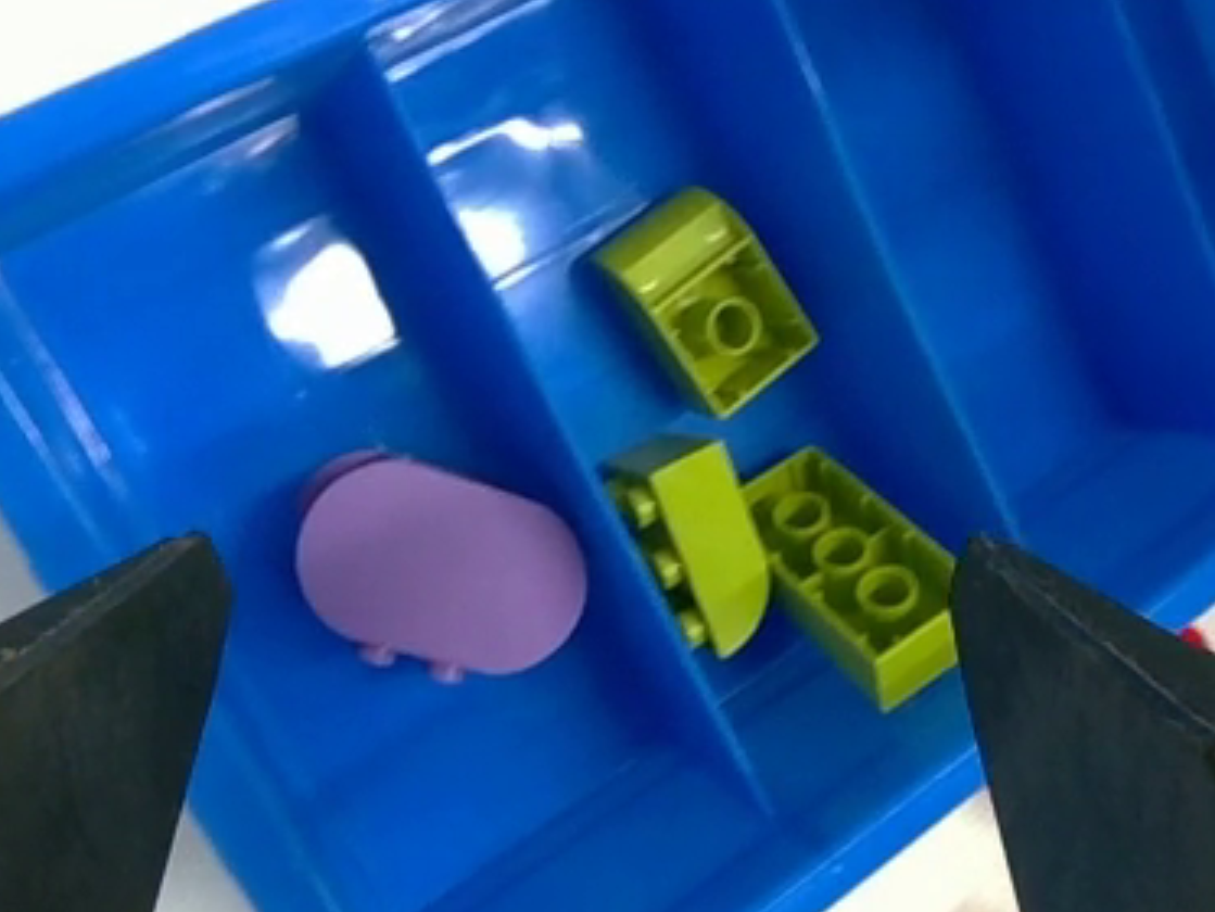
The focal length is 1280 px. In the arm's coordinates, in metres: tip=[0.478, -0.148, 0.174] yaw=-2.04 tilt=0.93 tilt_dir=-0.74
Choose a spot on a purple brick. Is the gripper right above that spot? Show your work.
Purple brick: pixel (441, 568)
Going straight down, the gripper lands at: (401, 507)
Offset right in the image ≈ 0.009 m
Offset up in the image ≈ -0.012 m
Image right, in the arm's axes = (cos(yaw), sin(yaw)) = (cos(-2.04), sin(-2.04)) = (-0.452, -0.892)
Image up, in the arm's axes = (-sin(yaw), cos(yaw)) = (0.892, -0.452)
Move = offset right × image right + offset up × image up = 0.009 × (-0.452, -0.892) + (-0.012) × (0.892, -0.452) = (-0.015, -0.003) m
Goal = tip + move = (0.478, -0.148) + (-0.015, -0.003) = (0.463, -0.151) m
Distance to move = √((-0.015)² + (-0.003)²) = 0.015 m
Lined up (within 0.02 m)? 0.015 < 0.02, so yes
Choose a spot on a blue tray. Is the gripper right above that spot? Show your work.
Blue tray: pixel (76, 245)
Going straight down, the gripper lands at: (401, 507)
Offset right in the image ≈ -0.064 m
Offset up in the image ≈ 0.056 m
Image right, in the arm's axes = (cos(yaw), sin(yaw)) = (cos(-2.04), sin(-2.04)) = (-0.452, -0.892)
Image up, in the arm's axes = (-sin(yaw), cos(yaw)) = (0.892, -0.452)
Move = offset right × image right + offset up × image up = -0.064 × (-0.452, -0.892) + 0.056 × (0.892, -0.452) = (0.079, 0.032) m
Goal = tip + move = (0.478, -0.148) + (0.079, 0.032) = (0.557, -0.116) m
Distance to move = √(0.079² + 0.032²) = 0.085 m
Lined up (within 0.02 m)? 0.085 ≥ 0.02, so no
